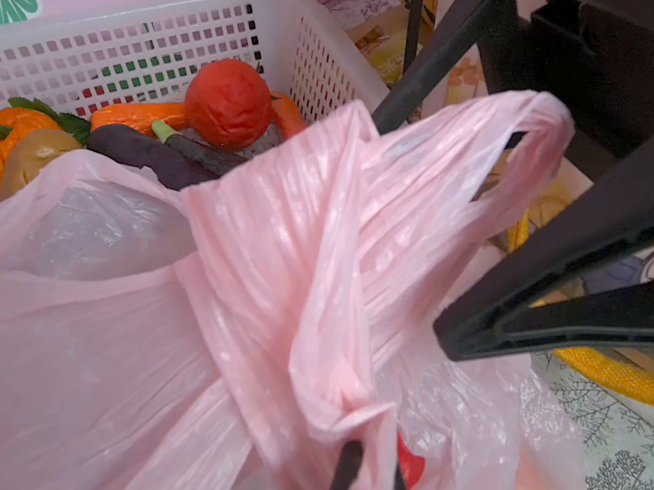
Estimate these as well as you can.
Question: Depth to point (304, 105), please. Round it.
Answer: 44 cm

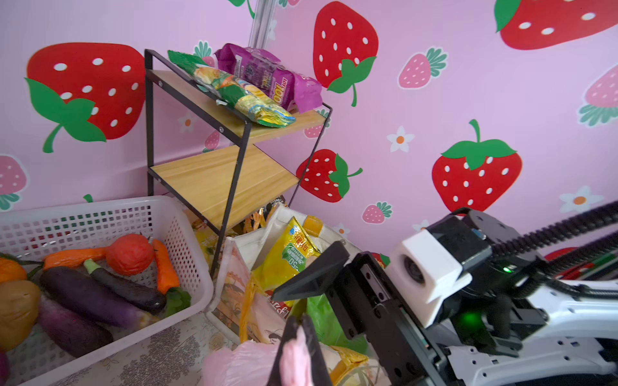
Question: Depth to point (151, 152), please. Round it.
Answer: 41 cm

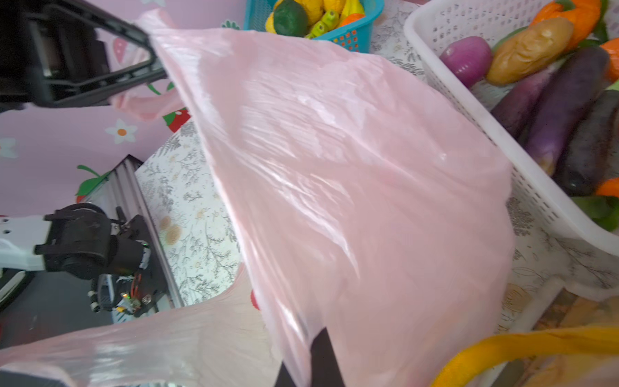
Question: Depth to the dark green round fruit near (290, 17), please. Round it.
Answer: 45 cm

